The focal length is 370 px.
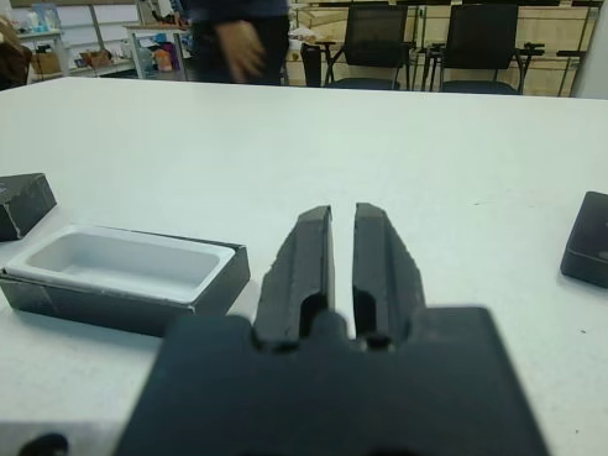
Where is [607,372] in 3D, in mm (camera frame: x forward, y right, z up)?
(130, 118, -56)

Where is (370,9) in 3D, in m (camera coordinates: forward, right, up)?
(2.401, 0.439, 1.452)

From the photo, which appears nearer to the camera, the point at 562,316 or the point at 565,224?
the point at 562,316

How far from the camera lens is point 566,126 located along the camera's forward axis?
0.404m

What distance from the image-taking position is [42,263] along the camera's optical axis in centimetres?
19.4

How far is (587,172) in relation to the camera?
292mm

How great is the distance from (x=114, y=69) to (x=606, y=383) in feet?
14.129

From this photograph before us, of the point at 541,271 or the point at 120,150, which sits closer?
the point at 541,271

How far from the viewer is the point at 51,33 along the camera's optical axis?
10.647 feet

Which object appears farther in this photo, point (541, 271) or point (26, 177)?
point (26, 177)

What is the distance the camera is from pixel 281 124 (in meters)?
0.460

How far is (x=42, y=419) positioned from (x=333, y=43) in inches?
112.44

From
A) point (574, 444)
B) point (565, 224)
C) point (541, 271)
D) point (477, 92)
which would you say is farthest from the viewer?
point (477, 92)

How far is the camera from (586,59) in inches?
84.75

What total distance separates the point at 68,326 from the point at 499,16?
8.613ft

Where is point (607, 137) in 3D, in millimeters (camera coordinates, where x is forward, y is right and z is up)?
(365, 328, 98)

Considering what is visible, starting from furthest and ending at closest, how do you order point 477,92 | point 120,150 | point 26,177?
point 477,92
point 120,150
point 26,177

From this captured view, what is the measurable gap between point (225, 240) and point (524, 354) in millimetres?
173

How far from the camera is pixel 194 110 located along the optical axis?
21.27 inches

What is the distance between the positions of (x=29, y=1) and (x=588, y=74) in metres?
4.558

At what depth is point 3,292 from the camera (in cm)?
18.4

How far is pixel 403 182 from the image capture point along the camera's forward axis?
0.294m

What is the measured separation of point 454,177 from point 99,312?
26.1cm
